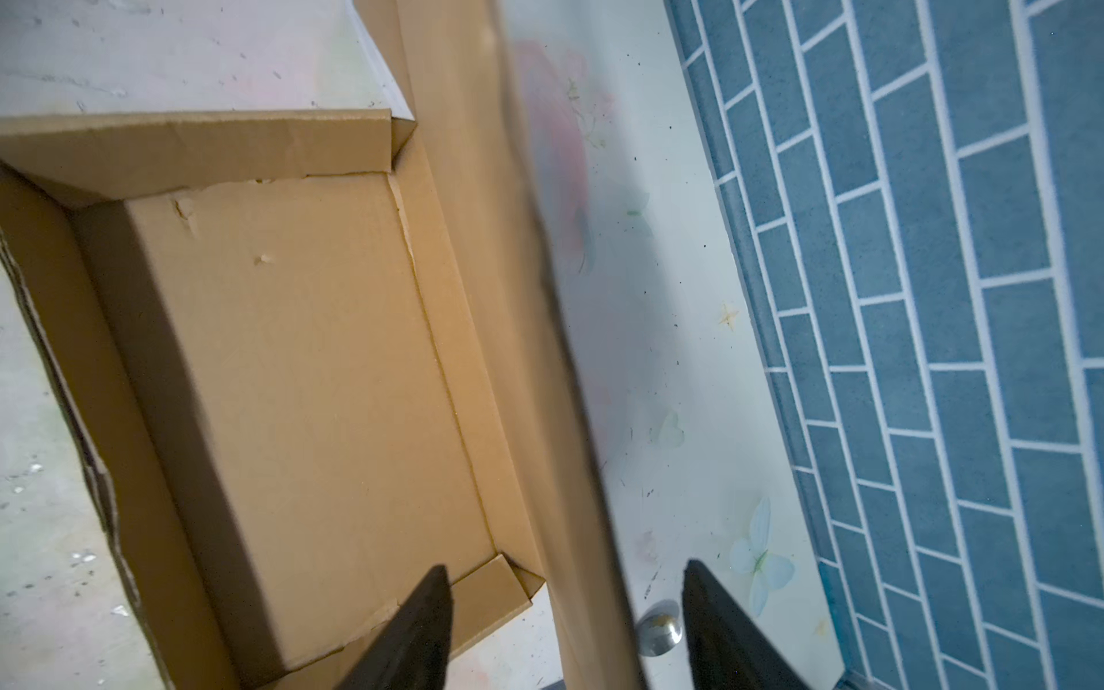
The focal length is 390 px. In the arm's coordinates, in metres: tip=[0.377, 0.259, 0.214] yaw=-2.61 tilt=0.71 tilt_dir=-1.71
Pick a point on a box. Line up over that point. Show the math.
Box: at (281, 281)
Where the gripper would land: (421, 459)
Error right in the image ≈ -0.083 m
Error up in the image ≈ 0.106 m
Image right, in the arm's axes = (cos(yaw), sin(yaw)) = (cos(-2.61), sin(-2.61)) = (-0.862, -0.507)
Image up, in the arm's axes = (-sin(yaw), cos(yaw)) = (0.507, -0.862)
Move = error right · image right + error up · image up = -0.083 · (-0.862, -0.507) + 0.106 · (0.507, -0.862) = (0.125, -0.049) m
New position = tip + move = (0.377, 0.259) + (0.125, -0.049) = (0.502, 0.210) m
Distance to move = √(0.125² + (-0.049)²) = 0.134 m
Lined up before moving (within 0.02 m)? 0.134 ≥ 0.02, so no
